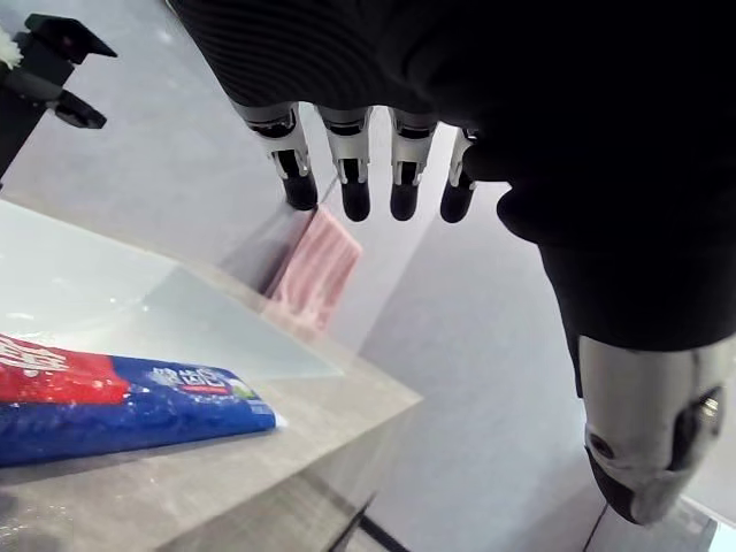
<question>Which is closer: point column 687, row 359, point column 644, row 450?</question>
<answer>Point column 687, row 359.</answer>
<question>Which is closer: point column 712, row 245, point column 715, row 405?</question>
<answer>Point column 712, row 245.</answer>
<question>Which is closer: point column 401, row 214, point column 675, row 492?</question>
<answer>Point column 675, row 492.</answer>
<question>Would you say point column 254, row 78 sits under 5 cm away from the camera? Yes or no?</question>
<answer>No.</answer>
